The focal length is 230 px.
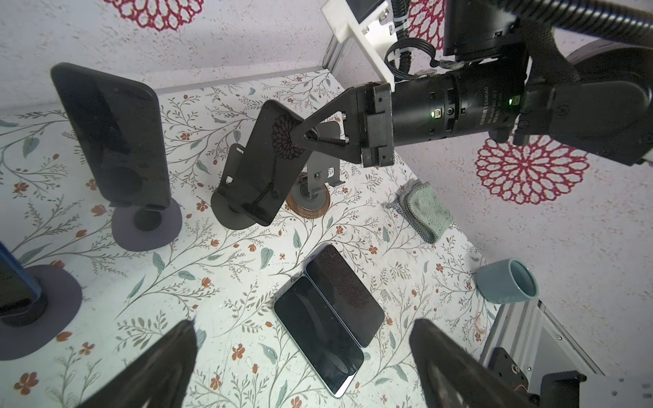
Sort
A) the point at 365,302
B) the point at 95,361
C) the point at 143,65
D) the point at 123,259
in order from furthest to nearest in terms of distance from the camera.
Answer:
the point at 143,65, the point at 365,302, the point at 123,259, the point at 95,361

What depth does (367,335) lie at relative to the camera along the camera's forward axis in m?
0.34

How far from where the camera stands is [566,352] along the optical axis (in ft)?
1.62

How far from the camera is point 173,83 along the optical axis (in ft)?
1.46

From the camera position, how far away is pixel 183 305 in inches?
11.25

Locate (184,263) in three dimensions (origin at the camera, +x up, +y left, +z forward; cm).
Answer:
(-7.7, 16.9, 30.7)

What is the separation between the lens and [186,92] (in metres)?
0.44

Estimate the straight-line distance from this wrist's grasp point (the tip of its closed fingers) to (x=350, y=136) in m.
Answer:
0.16

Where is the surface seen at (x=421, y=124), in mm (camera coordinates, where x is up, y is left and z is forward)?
(61, -93, 192)

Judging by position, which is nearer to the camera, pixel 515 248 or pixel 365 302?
pixel 365 302

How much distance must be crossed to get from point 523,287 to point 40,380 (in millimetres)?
731

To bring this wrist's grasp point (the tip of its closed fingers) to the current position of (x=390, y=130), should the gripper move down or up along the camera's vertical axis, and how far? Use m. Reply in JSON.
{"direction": "up", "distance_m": 0.106}

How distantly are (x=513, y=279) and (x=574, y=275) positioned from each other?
0.19 m

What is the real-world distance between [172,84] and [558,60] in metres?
0.54

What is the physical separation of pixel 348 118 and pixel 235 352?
286 mm

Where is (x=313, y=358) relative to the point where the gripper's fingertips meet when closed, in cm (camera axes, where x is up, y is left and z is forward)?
(-14.4, -0.4, 20.7)

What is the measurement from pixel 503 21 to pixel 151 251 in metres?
0.41

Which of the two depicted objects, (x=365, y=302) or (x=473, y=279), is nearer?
(x=365, y=302)

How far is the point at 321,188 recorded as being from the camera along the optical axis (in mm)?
368

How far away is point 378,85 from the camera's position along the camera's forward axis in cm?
18.3

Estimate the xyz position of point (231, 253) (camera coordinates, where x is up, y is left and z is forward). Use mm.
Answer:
(-70, 116, 334)

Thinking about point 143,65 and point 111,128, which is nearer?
point 111,128

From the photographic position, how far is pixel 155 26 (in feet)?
1.20

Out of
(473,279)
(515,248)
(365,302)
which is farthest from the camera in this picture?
(515,248)

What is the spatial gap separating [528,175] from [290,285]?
542 millimetres

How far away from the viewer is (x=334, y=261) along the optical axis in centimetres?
37.3

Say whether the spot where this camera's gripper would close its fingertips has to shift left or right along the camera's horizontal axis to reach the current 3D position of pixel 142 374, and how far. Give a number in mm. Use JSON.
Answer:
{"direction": "left", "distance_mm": 48}
